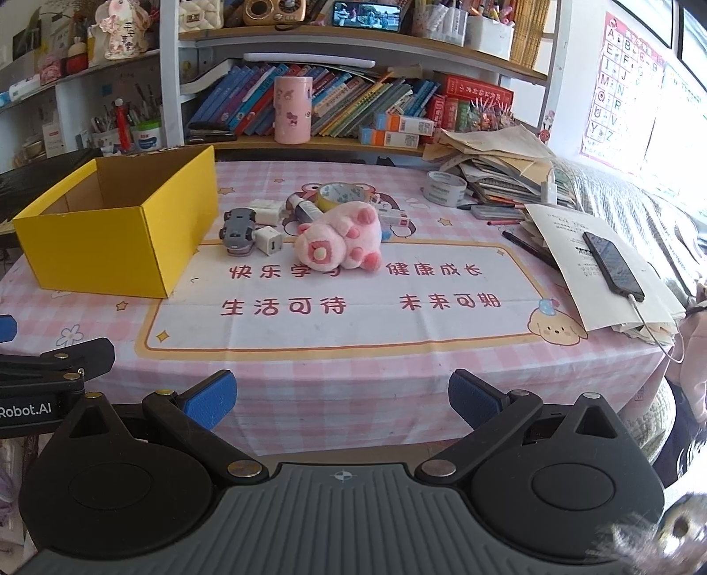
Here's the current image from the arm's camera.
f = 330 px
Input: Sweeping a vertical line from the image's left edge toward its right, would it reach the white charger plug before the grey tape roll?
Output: Yes.
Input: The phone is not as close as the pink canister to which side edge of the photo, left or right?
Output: Left.
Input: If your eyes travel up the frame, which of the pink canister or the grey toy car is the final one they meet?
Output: The pink canister.
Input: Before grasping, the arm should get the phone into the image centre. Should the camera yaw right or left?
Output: Right.
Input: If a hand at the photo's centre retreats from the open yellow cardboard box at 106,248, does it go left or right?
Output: Right.
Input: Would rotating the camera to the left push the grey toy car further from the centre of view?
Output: No.
